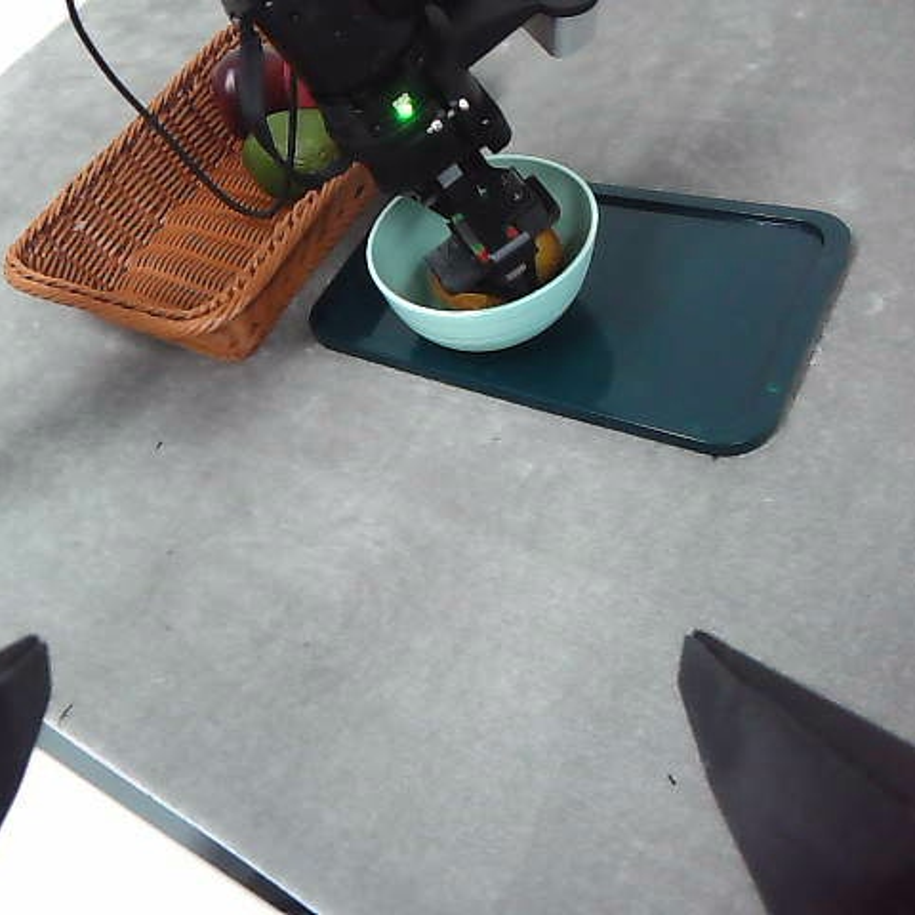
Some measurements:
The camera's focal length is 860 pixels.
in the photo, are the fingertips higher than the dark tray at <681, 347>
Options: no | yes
no
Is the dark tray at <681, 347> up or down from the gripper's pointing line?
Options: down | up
down
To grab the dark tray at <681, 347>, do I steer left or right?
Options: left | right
right
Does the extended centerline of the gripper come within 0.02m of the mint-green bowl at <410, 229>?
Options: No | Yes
No
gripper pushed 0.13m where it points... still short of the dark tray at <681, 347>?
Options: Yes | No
Yes
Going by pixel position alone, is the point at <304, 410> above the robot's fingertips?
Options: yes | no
yes
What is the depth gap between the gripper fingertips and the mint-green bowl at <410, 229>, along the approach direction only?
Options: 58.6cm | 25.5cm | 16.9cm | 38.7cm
38.7cm
